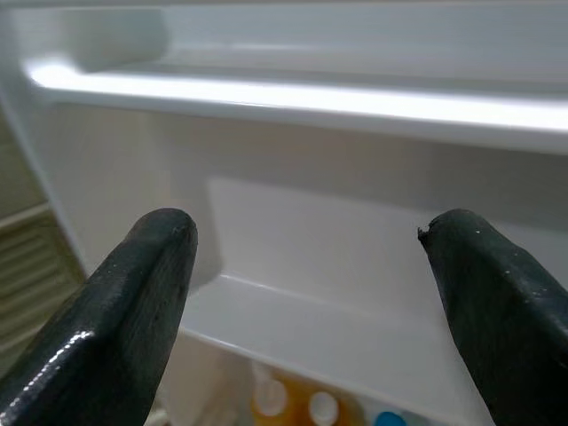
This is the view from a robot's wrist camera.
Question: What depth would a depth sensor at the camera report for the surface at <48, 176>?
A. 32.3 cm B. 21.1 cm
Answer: B

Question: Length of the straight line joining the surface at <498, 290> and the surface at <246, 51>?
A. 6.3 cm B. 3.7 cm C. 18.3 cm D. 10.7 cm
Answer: C

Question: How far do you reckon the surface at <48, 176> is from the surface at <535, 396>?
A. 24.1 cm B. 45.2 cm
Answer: A

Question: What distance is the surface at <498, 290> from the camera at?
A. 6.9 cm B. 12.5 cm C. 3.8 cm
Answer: A

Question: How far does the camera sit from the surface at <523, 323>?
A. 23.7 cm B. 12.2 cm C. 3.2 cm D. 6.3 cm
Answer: D

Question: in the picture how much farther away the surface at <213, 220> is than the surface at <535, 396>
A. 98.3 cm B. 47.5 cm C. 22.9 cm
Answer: C

